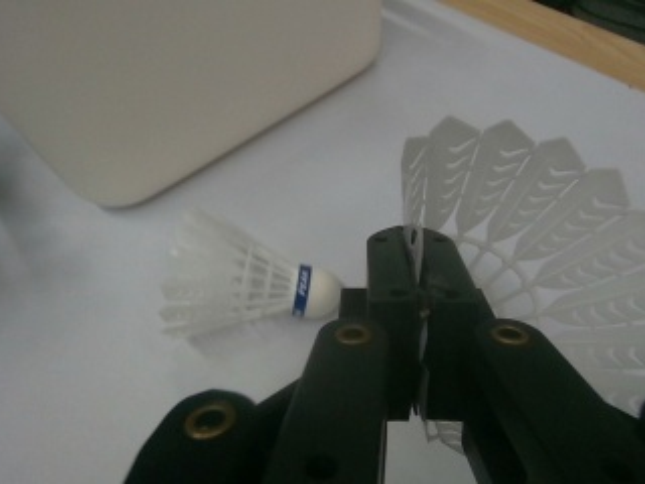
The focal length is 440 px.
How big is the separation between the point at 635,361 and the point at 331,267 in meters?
0.153

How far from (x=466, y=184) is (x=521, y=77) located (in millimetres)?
233

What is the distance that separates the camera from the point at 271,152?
0.303m

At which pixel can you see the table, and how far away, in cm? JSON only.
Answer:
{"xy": [83, 327], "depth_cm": 24.2}

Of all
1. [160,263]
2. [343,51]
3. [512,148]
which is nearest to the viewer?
[512,148]

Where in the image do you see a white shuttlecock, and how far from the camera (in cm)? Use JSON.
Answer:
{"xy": [549, 243], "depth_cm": 14.6}

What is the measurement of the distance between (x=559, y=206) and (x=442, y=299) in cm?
8.6

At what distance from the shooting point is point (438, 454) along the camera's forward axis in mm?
188

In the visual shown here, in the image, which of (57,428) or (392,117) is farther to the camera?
(392,117)

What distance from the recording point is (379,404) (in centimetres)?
5.7

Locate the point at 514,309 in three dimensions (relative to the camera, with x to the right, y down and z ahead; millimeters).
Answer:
(74, 26, 161)

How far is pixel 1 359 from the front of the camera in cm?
23.6

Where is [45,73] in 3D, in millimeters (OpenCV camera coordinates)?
(-119, -73, 200)

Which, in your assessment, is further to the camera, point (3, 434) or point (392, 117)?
point (392, 117)

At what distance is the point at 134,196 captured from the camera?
0.272m

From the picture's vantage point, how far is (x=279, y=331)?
8.90 inches

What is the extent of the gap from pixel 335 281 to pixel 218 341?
0.219 feet

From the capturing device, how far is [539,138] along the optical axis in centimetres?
28.8

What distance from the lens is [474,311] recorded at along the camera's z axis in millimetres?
75
